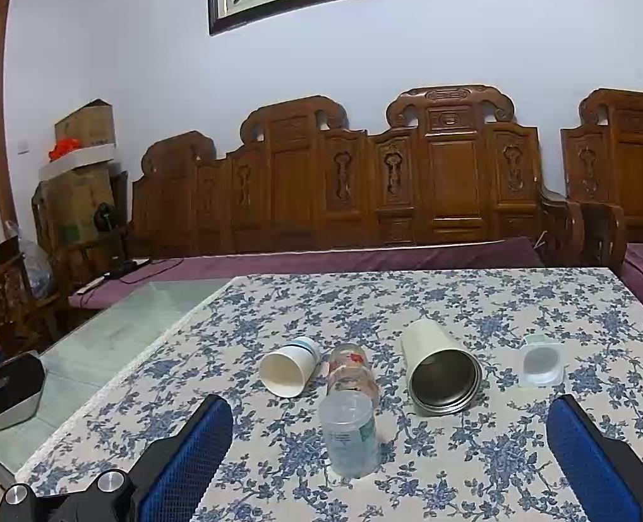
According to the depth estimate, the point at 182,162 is 194.0cm from the camera.
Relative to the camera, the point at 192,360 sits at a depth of 66.4cm.
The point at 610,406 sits 35.8cm from the camera.
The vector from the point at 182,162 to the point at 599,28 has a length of 209.1cm.
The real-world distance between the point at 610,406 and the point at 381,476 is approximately 29.9cm.
